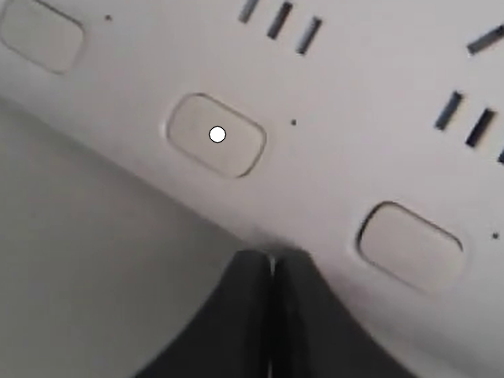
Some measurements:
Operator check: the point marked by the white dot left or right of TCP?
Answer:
left
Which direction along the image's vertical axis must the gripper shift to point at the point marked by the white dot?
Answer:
up
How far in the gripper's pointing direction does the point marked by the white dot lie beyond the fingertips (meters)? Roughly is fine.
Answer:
about 0.02 m
